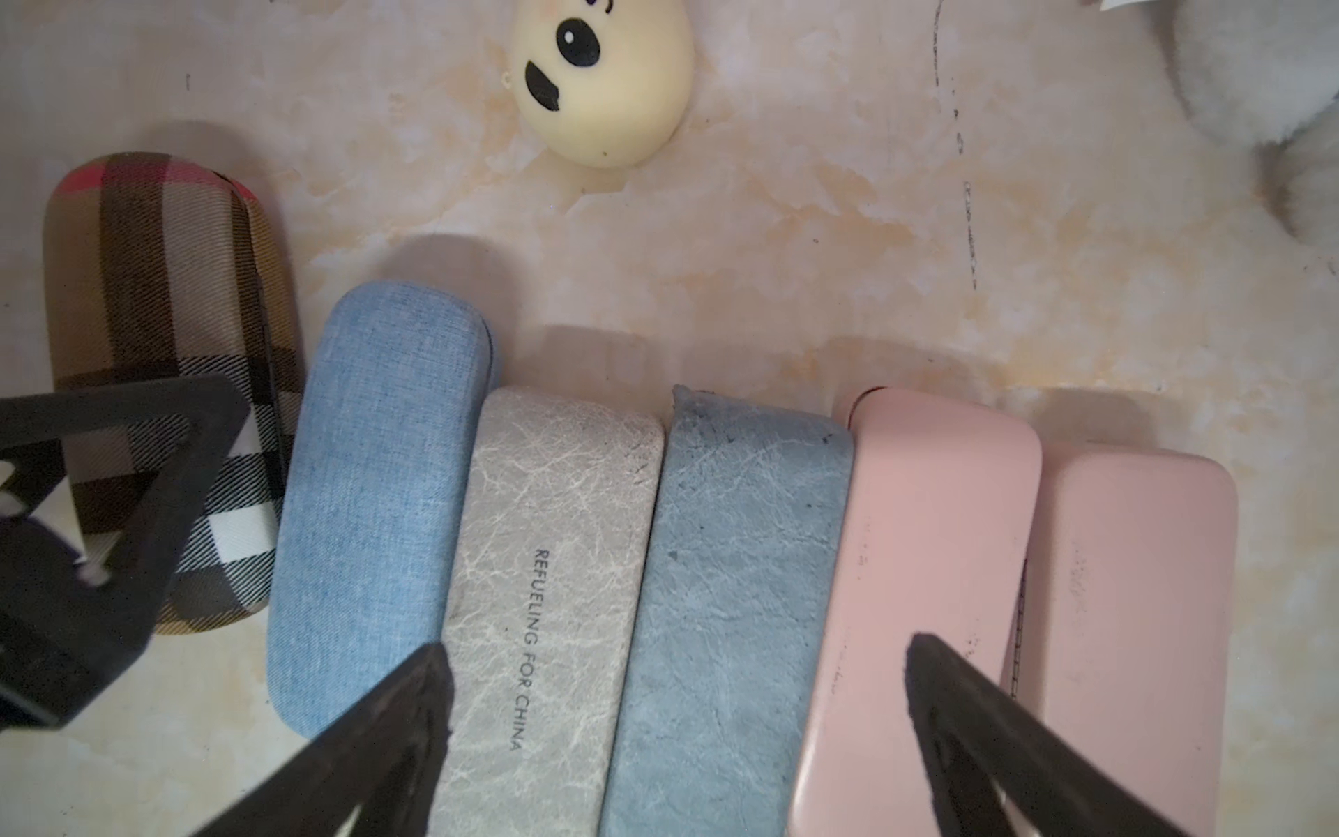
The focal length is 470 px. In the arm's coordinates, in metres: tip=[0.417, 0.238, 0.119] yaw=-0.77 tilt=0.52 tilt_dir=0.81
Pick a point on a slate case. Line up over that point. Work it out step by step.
Slate case: at (730, 580)
Where the gripper would land: (674, 577)
Gap right in the picture ≈ 0.020 m
Gap up in the picture ≈ -0.001 m
Picture right, in the arm's axes = (cos(yaw), sin(yaw)) = (cos(-0.77), sin(-0.77)) = (0.718, -0.696)
Picture up, in the arm's axes = (-sin(yaw), cos(yaw)) = (0.696, 0.718)
Move = gap right · picture right + gap up · picture up = 0.020 · (0.718, -0.696) + (-0.001) · (0.696, 0.718) = (0.014, -0.015) m
Target = tip + move = (0.417, 0.238) + (0.014, -0.015) = (0.431, 0.223) m
Distance to move = √(0.014² + (-0.015)²) = 0.021 m
Lined up already (within 0.02 m)? 0.021 ≥ 0.02, so no
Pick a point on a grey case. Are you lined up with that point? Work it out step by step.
Grey case: at (559, 552)
Where the gripper would land: (674, 577)
Gap right in the picture ≈ -0.041 m
Gap up in the picture ≈ 0.009 m
Picture right, in the arm's axes = (cos(yaw), sin(yaw)) = (cos(-0.77), sin(-0.77)) = (0.718, -0.696)
Picture up, in the arm's axes = (-sin(yaw), cos(yaw)) = (0.696, 0.718)
Move = gap right · picture right + gap up · picture up = -0.041 · (0.718, -0.696) + 0.009 · (0.696, 0.718) = (-0.023, 0.035) m
Target = tip + move = (0.417, 0.238) + (-0.023, 0.035) = (0.394, 0.273) m
Distance to move = √((-0.023)² + 0.035²) = 0.042 m
Lined up (within 0.02 m)? 0.042 ≥ 0.02, so no
